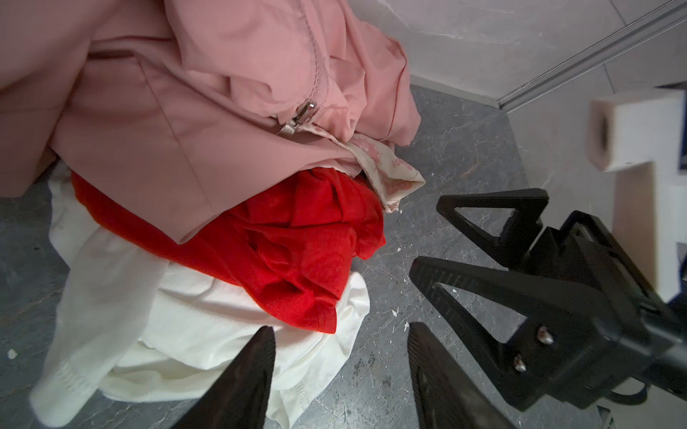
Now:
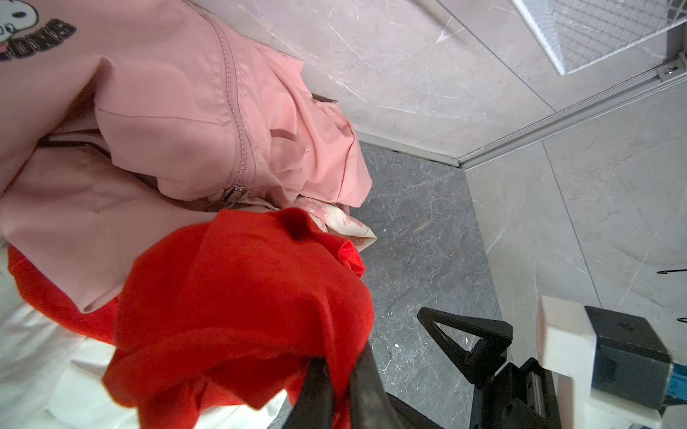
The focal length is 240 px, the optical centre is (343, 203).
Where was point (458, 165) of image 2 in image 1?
[499, 107]
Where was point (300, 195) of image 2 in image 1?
[355, 130]
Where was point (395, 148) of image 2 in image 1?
[434, 88]
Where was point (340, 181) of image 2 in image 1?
[392, 113]
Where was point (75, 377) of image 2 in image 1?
[165, 303]
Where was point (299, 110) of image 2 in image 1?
[348, 27]
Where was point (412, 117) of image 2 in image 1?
[457, 44]
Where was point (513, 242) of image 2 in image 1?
[565, 185]
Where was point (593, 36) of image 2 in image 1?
out of view
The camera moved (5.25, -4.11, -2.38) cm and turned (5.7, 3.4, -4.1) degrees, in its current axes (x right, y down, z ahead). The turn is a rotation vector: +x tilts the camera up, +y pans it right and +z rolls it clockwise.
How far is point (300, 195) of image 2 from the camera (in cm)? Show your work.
In image 1: (355, 130)
Lens distortion: small
With the camera's turn undone = (355, 130) rotated by (-5.7, -3.4, 4.1) degrees = (345, 156)
Parallax in x = 345 - 300 = 45 px
Pixels from centre = 345 - 343 = 2 px
Depth = (focal length · move right - pixels from centre · move ahead) / parallax = (240 · 5.25 - 2 · (-2.38)) / 45 = (1260 - (-4.76)) / 45 = 1264.76 / 45 = 28.1 cm
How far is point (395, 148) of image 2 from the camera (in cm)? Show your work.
In image 1: (434, 88)
Lens distortion: small, but non-square pixels can throw off triangulation
Depth by eye ≈ 54.7 cm
